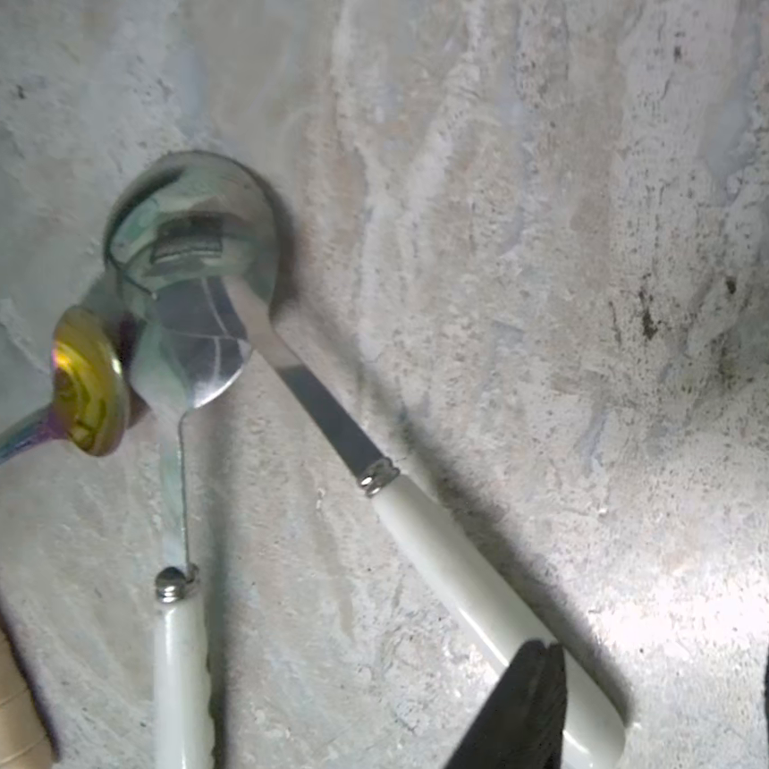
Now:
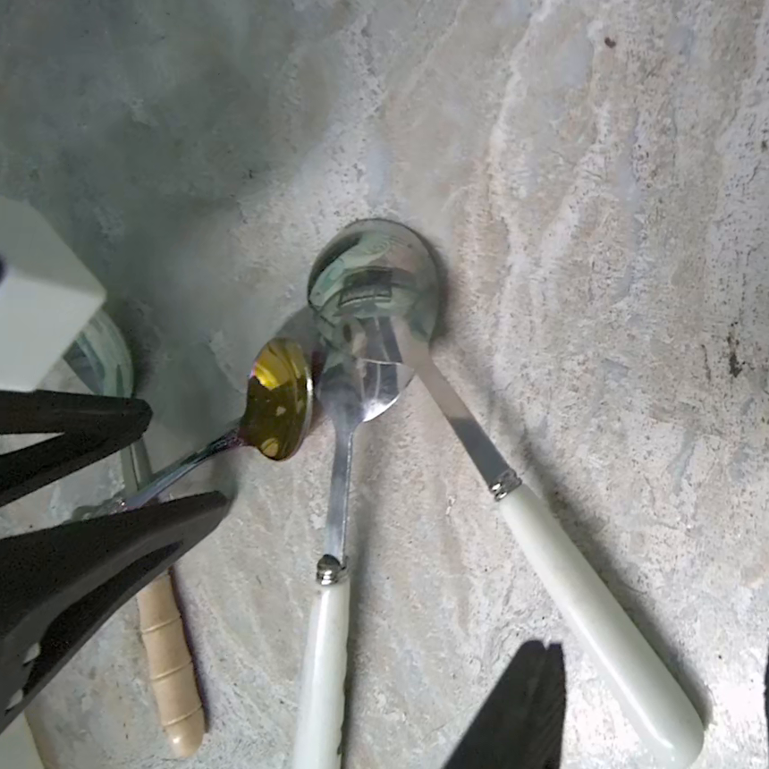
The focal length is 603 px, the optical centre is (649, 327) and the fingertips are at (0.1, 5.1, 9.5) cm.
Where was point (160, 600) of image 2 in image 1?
out of view
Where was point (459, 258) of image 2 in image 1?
[305, 201]
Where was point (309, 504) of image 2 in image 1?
[148, 503]
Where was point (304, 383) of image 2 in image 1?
[110, 363]
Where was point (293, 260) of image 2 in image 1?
[92, 206]
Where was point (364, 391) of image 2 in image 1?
[187, 370]
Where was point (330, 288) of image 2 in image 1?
[138, 239]
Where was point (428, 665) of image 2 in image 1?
[311, 676]
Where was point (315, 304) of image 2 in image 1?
[118, 261]
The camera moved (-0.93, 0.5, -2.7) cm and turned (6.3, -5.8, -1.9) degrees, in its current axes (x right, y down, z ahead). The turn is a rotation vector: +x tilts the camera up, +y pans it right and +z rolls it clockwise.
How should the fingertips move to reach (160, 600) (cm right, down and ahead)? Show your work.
Match in image 1: out of view, so can't triangulate
Depth by eye ≈ 21.6 cm
Right of the camera ≈ -17.6 cm
Down from the camera ≈ 9.1 cm
Offset = (right, down, depth) − fingertips = (-17.6, 9.1, 21.6) − (0.1, 5.1, 9.5) = (-17.7, 4.0, 12.1) cm
Between the fingers? no
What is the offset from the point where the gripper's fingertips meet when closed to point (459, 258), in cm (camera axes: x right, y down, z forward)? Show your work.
Match in image 1: (305, 201)
Lens distortion: small
Corrected for the turn = (305, 201) rotated by (-6.3, 5.8, 1.9) degrees = (390, 264)
Shift in x = 390 − 459 = -69 px
Pixels from centre = 390 − 649 = -259 px
Depth = (focal length × move right − pixels from centre × move ahead) / shift = (603 × (-0.93) − (-259) × (-2.7)) / (-69) = (-560.79 − 699.3) / (-69) = -1260.09 / (-69) = 18.3 cm
Right of the camera = (x − centre x) × depth / focal length = (459 − 649) × 18.3 / 603 = -5.8 cm
Down from the camera = (y − centre y) × depth / focal length = (258 − 327) × 18.3 / 603 = -2.1 cm
Offset = (right, down, depth) − fingertips = (-5.8, -2.1, 18.3) − (0.1, 5.1, 9.5) = (-5.9, -7.2, 8.8) cm
Between the fingers? no
